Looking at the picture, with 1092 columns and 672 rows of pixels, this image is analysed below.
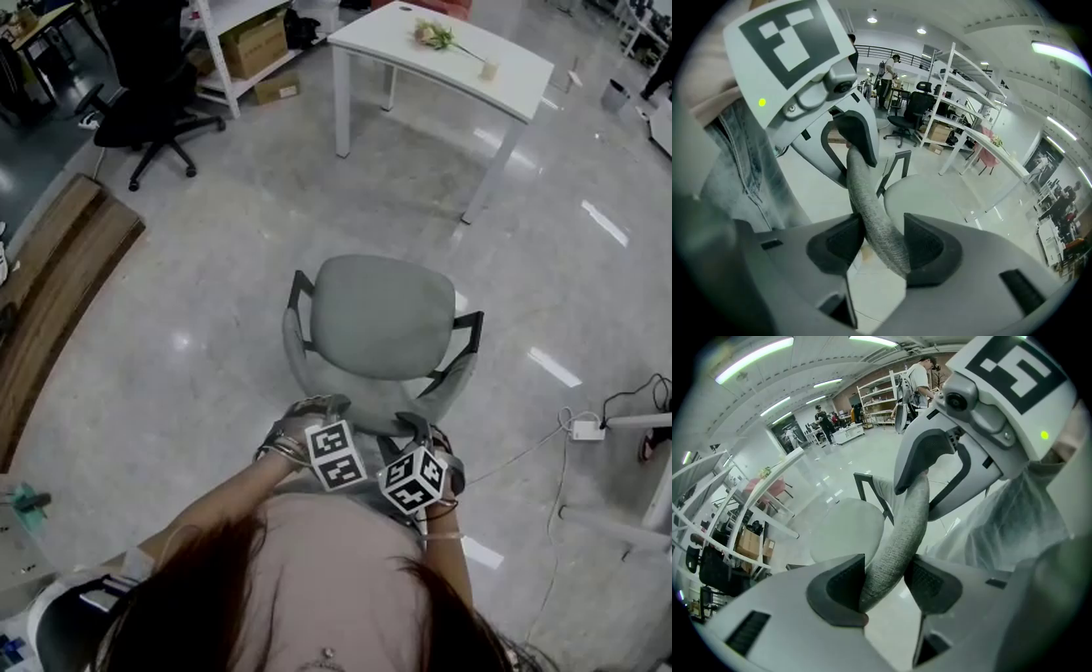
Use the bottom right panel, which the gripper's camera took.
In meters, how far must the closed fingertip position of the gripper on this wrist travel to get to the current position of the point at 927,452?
0.133

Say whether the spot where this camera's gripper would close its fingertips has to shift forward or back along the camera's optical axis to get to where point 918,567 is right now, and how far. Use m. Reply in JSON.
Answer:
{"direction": "back", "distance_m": 0.031}

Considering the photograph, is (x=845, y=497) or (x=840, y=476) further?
(x=840, y=476)

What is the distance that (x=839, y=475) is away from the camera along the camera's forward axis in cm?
172.7

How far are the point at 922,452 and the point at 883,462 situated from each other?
1.720 m

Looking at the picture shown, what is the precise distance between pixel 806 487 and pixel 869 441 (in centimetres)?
199.8

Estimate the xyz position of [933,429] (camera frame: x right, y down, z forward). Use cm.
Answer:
(5.5, -8.1, 8.5)

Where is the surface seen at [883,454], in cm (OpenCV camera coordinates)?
(1.9, -100.1, 186.7)

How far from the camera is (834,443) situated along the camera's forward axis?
3.203 m

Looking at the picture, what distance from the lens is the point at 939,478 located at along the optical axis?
118.8cm

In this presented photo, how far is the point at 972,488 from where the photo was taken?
77 mm

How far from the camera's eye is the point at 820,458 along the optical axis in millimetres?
2603

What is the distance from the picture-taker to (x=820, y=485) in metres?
1.657

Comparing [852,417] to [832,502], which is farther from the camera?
[852,417]

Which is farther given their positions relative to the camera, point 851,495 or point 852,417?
point 852,417

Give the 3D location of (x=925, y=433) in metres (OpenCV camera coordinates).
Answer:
(0.047, -0.077, 0.090)

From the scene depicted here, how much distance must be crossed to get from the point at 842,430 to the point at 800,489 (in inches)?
92.91

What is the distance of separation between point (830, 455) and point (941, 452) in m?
3.200

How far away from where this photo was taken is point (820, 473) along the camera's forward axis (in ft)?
6.515

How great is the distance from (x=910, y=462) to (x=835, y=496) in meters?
1.471

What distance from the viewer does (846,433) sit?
109.22 inches

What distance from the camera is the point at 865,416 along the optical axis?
3.476 metres

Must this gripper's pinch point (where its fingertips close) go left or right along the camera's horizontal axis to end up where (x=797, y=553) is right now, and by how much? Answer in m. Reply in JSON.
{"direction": "left", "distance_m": 1.054}

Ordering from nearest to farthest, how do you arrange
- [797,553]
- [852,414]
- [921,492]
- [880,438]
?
[921,492]
[797,553]
[880,438]
[852,414]

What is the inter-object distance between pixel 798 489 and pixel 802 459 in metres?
1.548

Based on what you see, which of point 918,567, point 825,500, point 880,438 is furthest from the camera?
point 880,438

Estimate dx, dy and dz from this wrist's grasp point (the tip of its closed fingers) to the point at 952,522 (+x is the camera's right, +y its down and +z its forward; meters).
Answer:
(0.685, 0.132, 0.745)
